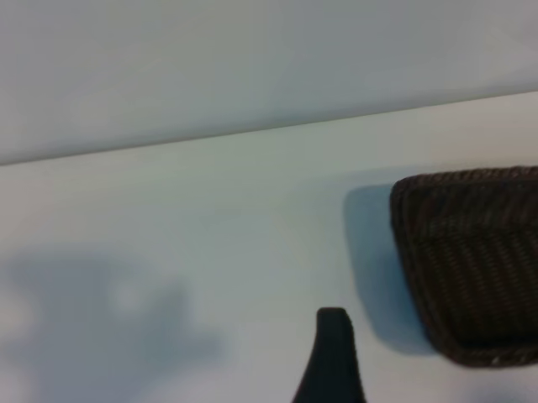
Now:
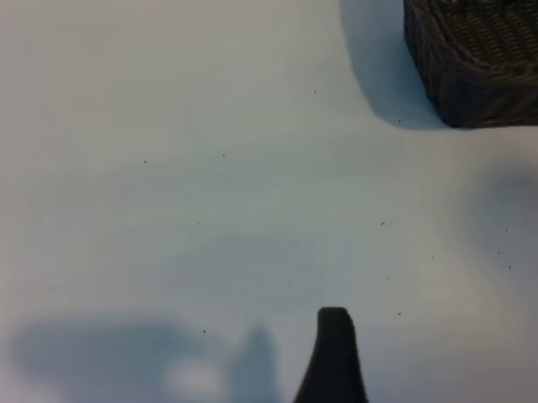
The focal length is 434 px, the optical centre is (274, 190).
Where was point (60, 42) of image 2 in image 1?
[92, 237]
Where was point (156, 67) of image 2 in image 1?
[175, 266]
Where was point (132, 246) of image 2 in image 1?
out of view
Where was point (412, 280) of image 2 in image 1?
out of view
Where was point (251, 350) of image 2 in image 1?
out of view
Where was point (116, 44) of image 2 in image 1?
[140, 240]
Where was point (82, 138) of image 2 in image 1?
[113, 346]
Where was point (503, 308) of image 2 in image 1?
out of view
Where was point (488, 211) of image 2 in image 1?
out of view
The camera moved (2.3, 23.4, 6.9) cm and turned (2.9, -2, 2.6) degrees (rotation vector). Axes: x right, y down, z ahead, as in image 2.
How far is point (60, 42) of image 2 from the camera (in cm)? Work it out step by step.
In image 1: (92, 237)
Lens distortion: small
With the camera's turn undone = (92, 237) rotated by (-2.9, 2, -2.6) degrees = (111, 266)
Parallax in y = 266 − 42 = 224 px
Pixels from centre = 266 − 190 = 76 px
Depth = (focal length × move down − pixels from centre × move ahead) ÷ parallax = (434 × 23.4 − 76 × 6.9) ÷ 224 = (10155.6 − 524.4) ÷ 224 = 9631.2 ÷ 224 = 43.0 cm
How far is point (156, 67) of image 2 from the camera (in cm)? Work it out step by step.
In image 1: (175, 266)
Lens distortion: small
With the camera's turn undone = (175, 266) rotated by (-2.9, 2, -2.6) degrees = (194, 292)
Parallax in y = 292 − 67 = 225 px
Pixels from centre = 292 − 190 = 102 px
Depth = (focal length × move down − pixels from centre × move ahead) ÷ parallax = (434 × 23.4 − 102 × 6.9) ÷ 225 = (10155.6 − 703.8) ÷ 225 = 9451.8 ÷ 225 = 42.0 cm
